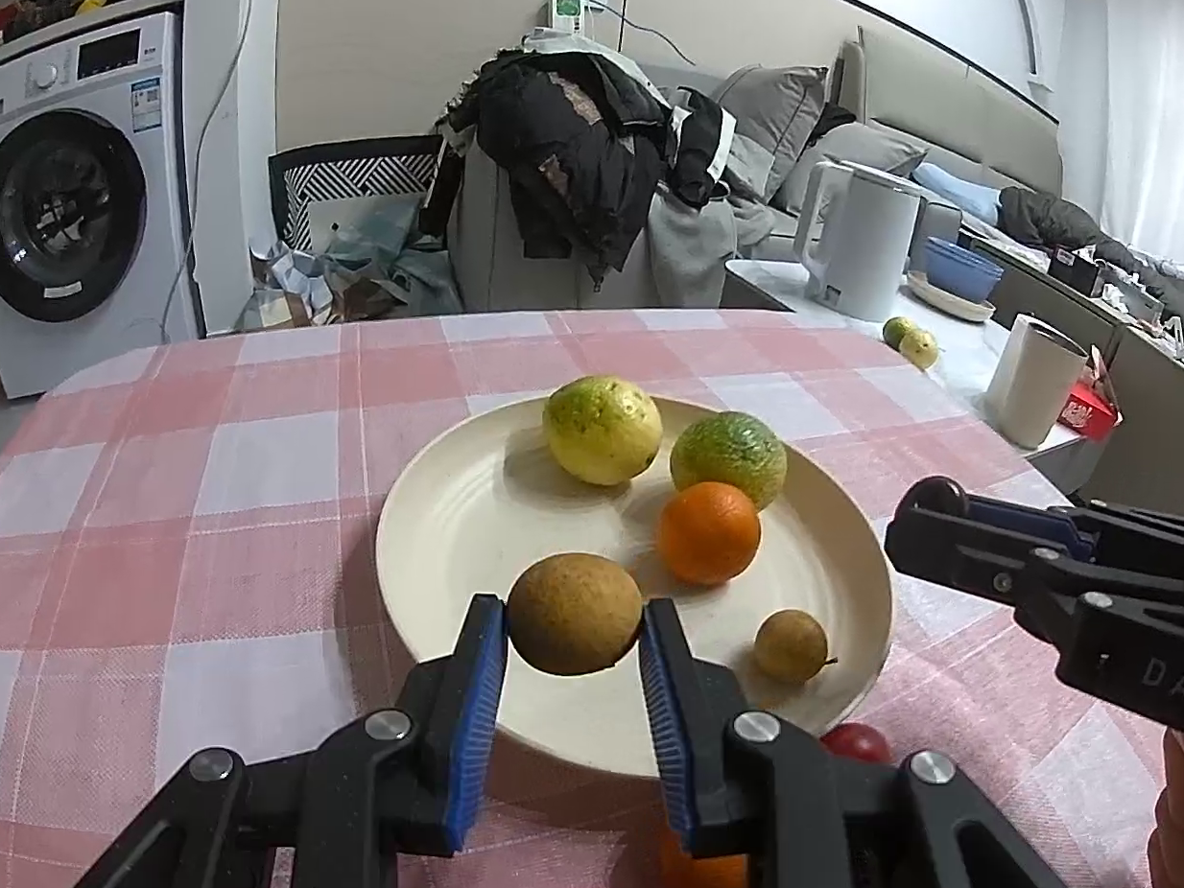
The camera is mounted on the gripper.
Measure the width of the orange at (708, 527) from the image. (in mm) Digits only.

39

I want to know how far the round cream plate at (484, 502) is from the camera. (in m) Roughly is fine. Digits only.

0.25

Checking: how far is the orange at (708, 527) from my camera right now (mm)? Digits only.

208

